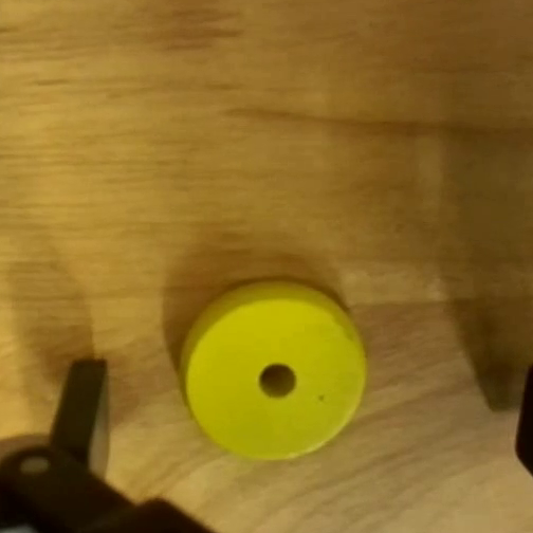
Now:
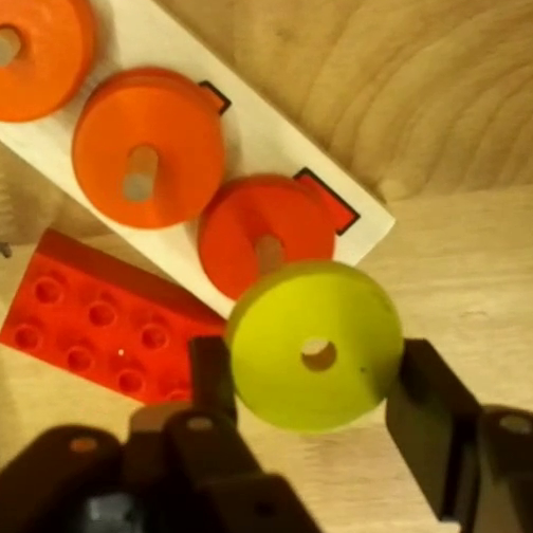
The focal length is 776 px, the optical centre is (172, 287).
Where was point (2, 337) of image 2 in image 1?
out of view
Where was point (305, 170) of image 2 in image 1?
out of view
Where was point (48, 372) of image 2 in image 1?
out of view
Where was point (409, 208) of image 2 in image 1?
out of view
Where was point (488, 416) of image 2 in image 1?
on the gripper
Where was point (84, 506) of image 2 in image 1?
on the gripper
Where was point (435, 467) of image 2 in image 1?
on the gripper
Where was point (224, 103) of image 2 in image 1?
out of view
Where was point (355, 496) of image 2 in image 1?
out of view
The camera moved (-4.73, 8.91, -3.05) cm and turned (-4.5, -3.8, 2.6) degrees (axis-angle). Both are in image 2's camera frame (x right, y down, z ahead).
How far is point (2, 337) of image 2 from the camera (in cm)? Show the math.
Same point in image 1: out of view, so can't triangulate
Estimated depth ≈ 22.7 cm
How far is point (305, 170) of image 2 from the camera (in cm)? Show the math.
Same point in image 1: out of view, so can't triangulate
Estimated depth ≈ 21.0 cm
